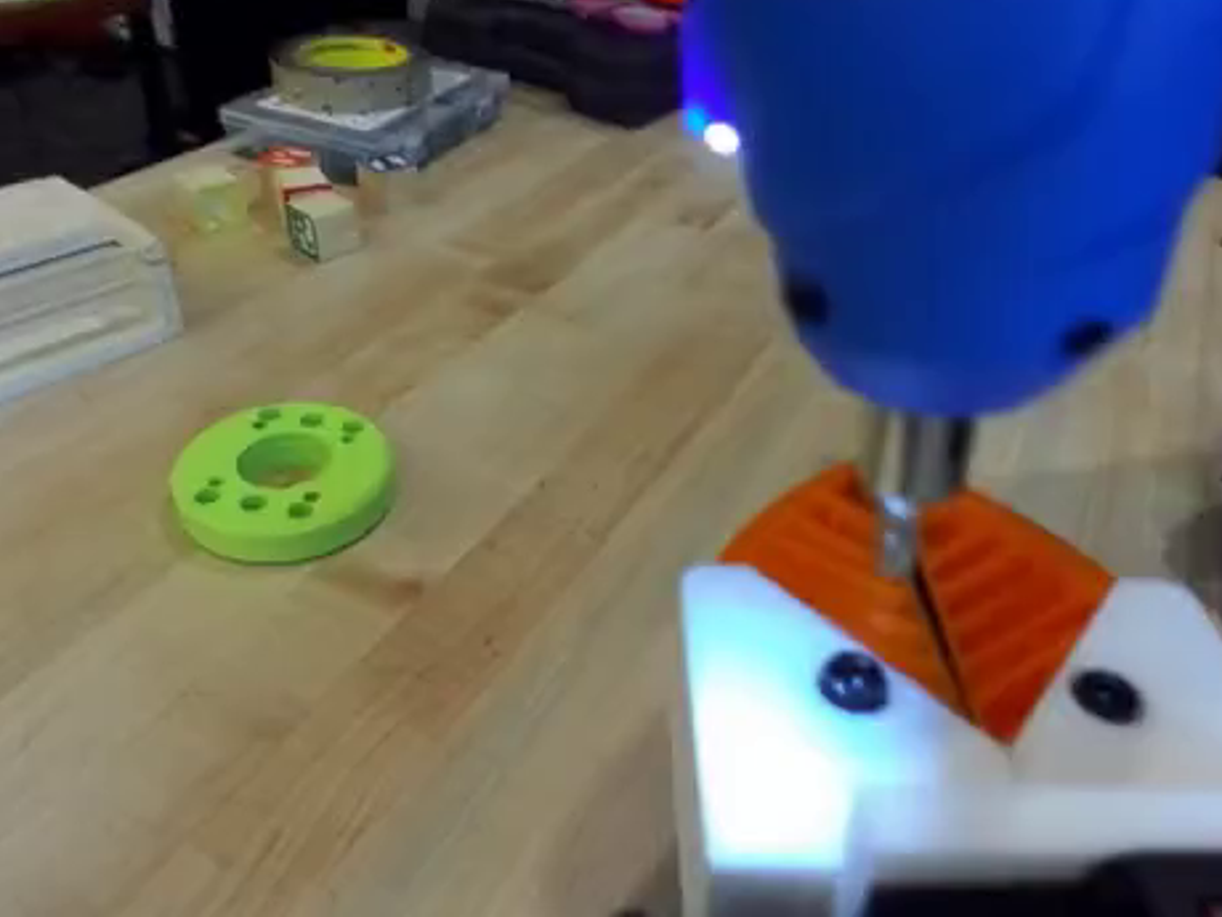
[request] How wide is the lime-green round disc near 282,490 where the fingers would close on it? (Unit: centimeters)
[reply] Roughly 8.6 cm.
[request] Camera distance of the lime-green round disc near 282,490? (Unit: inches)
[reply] 15.4 in, roughly.
